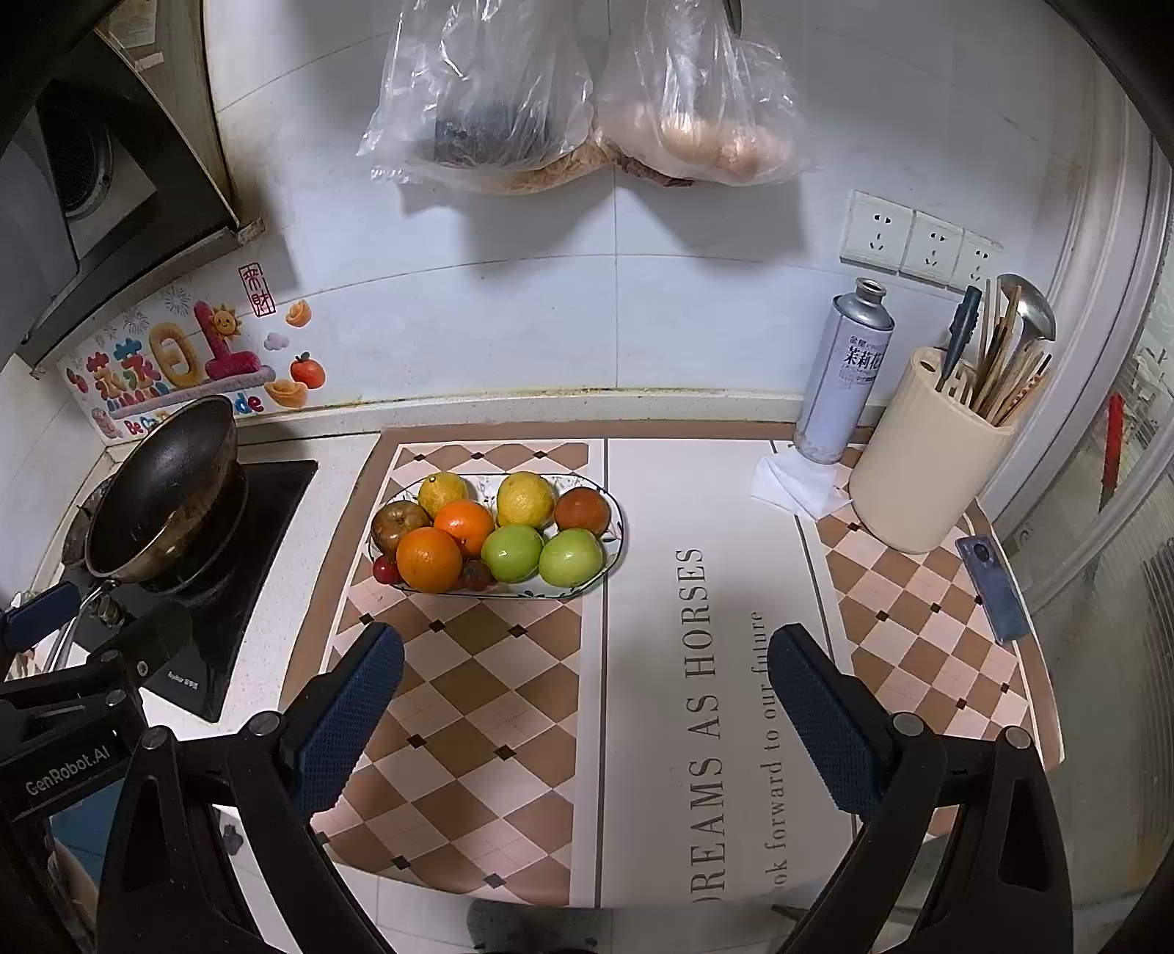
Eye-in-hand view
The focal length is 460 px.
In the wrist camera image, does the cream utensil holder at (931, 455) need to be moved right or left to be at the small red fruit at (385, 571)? left
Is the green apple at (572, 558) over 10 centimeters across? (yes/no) No
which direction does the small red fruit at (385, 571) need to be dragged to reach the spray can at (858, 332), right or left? right
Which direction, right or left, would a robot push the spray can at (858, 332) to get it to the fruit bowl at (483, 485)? left
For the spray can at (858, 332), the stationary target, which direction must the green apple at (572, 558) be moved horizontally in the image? right
